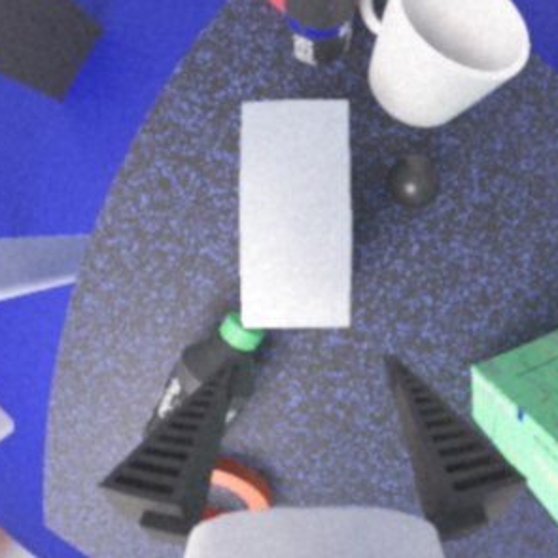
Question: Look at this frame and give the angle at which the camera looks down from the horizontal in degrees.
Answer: 79

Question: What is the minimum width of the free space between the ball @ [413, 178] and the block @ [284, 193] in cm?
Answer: 3.5

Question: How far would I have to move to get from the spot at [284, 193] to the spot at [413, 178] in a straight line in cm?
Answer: 9.6

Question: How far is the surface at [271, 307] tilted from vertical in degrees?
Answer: 90

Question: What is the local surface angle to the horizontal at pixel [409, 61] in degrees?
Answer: 89

